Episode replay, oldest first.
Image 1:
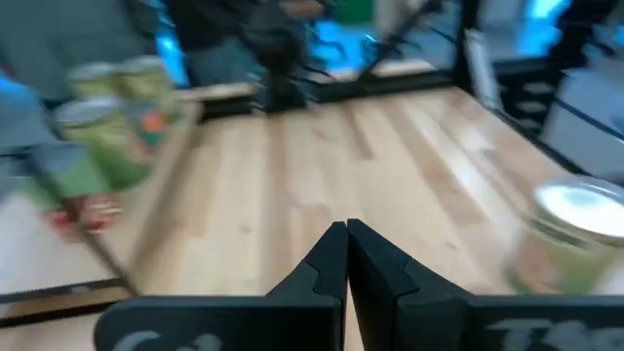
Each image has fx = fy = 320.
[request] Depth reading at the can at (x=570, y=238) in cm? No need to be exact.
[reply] About 23 centimetres
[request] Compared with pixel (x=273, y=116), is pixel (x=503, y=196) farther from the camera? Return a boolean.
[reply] False
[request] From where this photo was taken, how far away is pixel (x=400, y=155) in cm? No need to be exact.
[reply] About 48 centimetres
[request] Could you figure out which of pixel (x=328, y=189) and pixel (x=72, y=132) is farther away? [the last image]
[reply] Pixel (x=328, y=189)
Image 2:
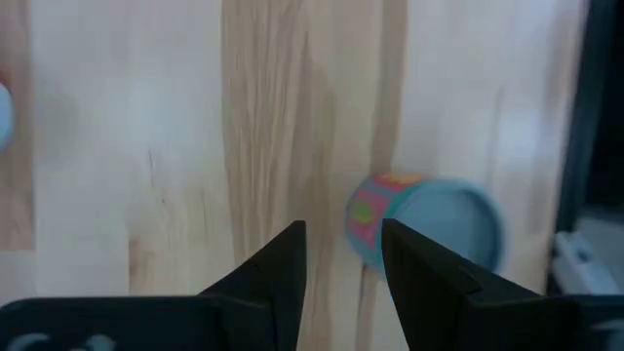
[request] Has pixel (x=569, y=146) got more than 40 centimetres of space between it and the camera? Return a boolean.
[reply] False
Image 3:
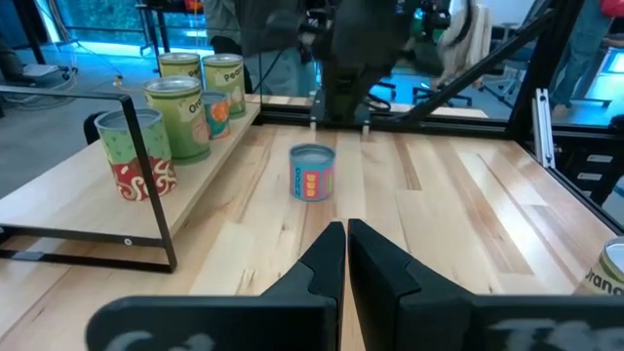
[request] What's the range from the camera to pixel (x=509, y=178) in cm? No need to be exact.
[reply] About 52 centimetres
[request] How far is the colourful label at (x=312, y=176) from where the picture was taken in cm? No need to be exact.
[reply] About 42 centimetres
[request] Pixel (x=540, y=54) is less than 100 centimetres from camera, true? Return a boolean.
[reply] True
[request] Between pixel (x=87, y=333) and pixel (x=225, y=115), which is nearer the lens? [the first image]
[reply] Pixel (x=87, y=333)
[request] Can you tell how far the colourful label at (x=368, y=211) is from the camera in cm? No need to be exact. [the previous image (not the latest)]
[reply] About 17 centimetres
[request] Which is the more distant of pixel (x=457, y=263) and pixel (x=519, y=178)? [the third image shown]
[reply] Pixel (x=519, y=178)
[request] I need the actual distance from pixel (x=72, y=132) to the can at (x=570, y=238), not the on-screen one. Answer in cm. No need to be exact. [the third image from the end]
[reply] About 47 centimetres
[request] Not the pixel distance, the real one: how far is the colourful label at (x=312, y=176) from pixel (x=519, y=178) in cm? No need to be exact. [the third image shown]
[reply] About 36 centimetres
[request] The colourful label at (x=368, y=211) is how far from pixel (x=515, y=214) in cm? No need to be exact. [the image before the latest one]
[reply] About 13 centimetres
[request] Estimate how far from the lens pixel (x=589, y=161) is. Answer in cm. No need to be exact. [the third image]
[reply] About 65 centimetres
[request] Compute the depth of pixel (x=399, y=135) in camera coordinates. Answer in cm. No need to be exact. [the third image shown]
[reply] About 65 centimetres
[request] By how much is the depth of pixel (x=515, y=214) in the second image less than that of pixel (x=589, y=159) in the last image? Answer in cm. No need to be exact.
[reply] 42 centimetres
